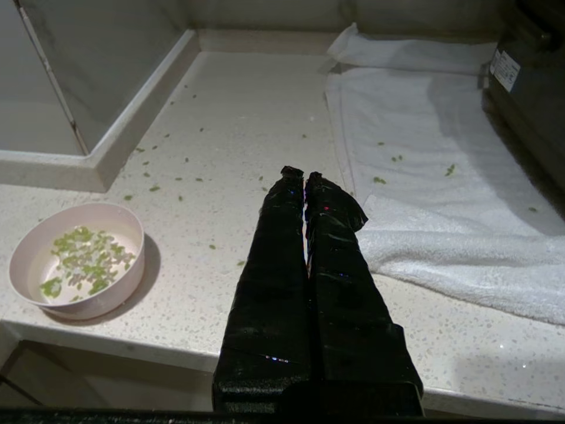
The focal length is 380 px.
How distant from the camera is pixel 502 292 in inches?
13.64

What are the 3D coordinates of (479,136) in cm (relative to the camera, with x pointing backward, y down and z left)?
(-51.7, -9.9, -25.6)

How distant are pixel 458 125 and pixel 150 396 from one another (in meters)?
0.52

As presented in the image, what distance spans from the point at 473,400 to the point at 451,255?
0.12 m

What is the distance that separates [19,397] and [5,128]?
0.30m

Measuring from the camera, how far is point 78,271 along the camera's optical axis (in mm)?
365

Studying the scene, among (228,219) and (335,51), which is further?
(335,51)

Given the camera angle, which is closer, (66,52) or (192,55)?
(66,52)

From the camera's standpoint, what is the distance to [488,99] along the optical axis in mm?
567

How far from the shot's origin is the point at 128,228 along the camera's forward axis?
0.39m

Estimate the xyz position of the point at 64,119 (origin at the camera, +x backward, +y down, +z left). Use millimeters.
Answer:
(-406, -100, 238)

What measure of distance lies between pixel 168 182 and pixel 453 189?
33.9cm

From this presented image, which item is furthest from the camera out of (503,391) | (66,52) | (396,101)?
(396,101)

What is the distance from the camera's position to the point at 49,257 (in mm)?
369

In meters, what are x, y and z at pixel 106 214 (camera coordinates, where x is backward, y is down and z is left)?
(-0.385, 0.002, 0.182)

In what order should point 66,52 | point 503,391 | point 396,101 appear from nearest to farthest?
point 503,391
point 66,52
point 396,101

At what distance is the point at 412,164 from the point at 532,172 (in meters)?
0.13

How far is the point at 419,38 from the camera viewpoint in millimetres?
682

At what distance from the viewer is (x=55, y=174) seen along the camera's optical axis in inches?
17.50

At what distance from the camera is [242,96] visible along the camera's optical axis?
0.62 metres

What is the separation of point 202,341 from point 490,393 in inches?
9.22

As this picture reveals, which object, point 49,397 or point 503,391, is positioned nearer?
point 503,391

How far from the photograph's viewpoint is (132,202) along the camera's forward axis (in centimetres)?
44.6
